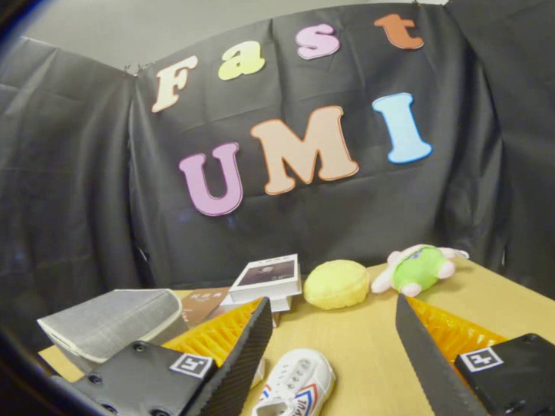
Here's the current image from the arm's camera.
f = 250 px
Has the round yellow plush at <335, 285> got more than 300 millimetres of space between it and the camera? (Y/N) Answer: Y
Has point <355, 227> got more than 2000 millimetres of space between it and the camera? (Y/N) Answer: N
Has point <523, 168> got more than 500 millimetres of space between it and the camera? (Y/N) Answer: Y
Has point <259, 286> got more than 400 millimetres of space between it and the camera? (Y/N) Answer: Y
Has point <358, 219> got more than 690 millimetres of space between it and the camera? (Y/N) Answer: Y
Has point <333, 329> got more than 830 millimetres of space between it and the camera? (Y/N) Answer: N
